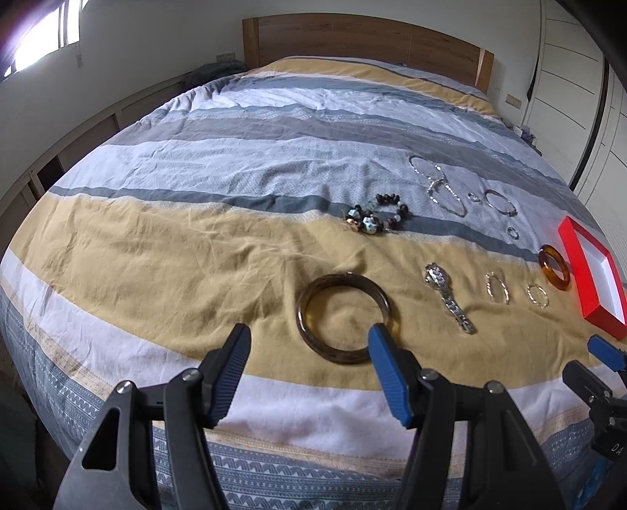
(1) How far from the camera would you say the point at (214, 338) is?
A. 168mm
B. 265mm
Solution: A.
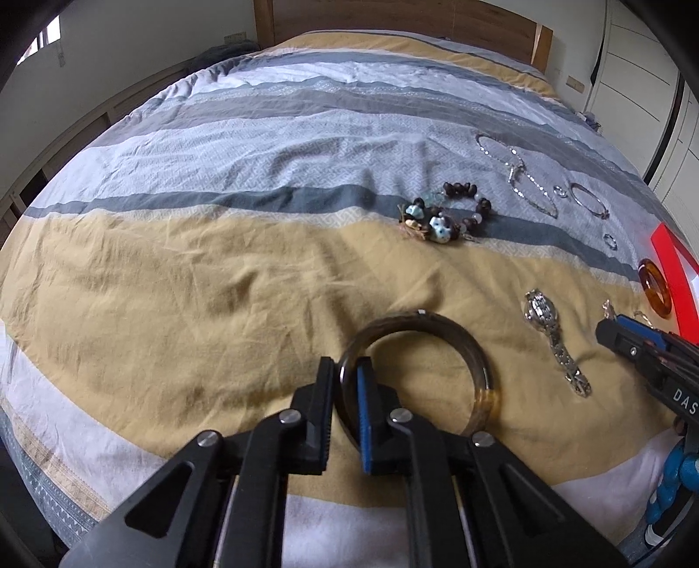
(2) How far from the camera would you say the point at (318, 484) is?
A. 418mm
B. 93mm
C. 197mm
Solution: B.
